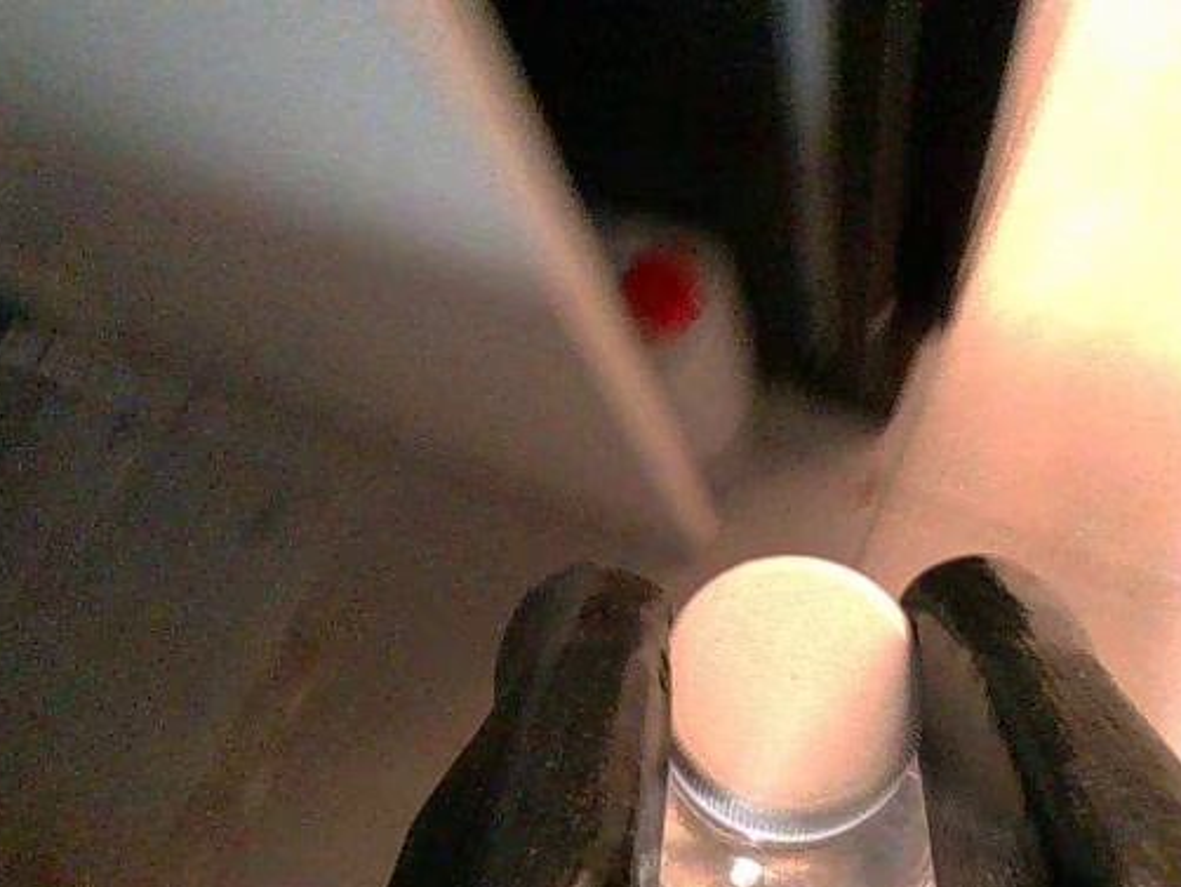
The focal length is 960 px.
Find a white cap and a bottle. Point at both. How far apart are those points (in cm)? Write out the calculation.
White cap: pixel (791, 652), depth ≈ 9.5 cm
Bottle: pixel (796, 836), depth ≈ 9.5 cm
Difference across the image ≈ 1.8 cm
Depth difference = 9.5 − 9.5 = 0.0 cm
Total distance = √(difference across the image² + depth difference²) = √(1.8² + 0.0²) = 1.8 cm
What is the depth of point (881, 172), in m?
0.451
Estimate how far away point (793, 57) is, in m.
0.381
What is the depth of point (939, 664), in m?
0.089
